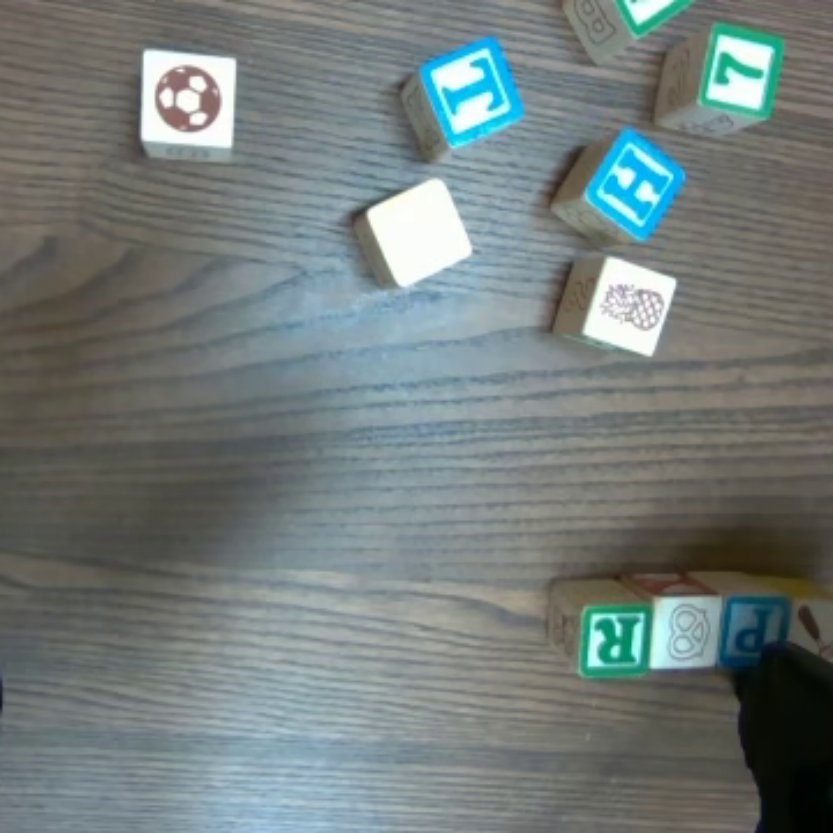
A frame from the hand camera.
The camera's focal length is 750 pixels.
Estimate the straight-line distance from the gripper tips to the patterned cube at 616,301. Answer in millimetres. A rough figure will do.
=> 224 mm
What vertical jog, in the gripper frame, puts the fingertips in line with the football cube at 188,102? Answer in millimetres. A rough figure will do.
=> 57 mm up
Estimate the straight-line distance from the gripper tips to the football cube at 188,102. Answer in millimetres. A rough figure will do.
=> 212 mm
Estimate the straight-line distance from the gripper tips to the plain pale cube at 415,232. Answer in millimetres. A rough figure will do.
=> 197 mm
